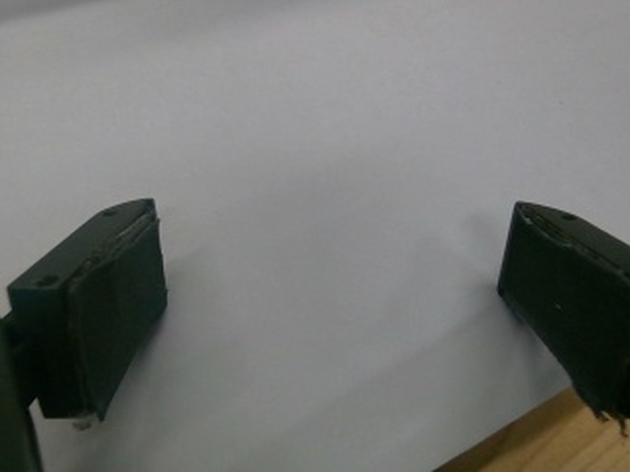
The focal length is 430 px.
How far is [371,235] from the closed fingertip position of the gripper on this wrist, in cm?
1.3

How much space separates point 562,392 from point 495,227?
0.043 meters

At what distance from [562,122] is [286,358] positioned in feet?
0.380

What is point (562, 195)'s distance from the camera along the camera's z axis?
121mm

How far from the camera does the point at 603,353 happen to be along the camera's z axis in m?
0.064

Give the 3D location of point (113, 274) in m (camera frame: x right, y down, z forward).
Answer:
(-0.031, 0.006, 0.065)

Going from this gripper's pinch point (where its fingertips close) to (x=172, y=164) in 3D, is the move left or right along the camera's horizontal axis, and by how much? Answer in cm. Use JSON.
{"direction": "left", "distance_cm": 4.4}

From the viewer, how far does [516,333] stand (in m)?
0.098

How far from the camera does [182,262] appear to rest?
0.343ft

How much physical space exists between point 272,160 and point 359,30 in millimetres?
75

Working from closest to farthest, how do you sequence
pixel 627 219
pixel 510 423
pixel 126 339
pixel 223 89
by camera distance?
pixel 126 339 → pixel 510 423 → pixel 627 219 → pixel 223 89

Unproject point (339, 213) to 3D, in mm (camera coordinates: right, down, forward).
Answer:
(6, -6, 115)

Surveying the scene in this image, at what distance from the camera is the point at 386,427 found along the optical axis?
0.085m

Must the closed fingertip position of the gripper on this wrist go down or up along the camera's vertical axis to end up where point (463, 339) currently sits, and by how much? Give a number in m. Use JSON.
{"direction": "down", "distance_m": 0.028}

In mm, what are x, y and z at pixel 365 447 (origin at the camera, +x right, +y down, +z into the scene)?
(10, 41, 83)

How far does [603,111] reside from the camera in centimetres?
14.2

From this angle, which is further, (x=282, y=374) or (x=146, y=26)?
(x=146, y=26)

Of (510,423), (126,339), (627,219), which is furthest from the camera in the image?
(627,219)

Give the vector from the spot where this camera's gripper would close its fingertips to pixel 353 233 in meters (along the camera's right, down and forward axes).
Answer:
(0.008, 0.004, 0.004)

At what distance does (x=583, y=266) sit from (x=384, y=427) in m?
0.047

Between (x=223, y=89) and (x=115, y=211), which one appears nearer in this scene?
(x=115, y=211)

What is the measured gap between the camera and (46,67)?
5.73 inches

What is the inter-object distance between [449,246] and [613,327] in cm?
5.0

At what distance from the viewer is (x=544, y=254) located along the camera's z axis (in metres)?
0.075

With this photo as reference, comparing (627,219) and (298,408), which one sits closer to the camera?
(298,408)

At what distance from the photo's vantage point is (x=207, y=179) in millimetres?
120

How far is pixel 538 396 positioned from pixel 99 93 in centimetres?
15.1
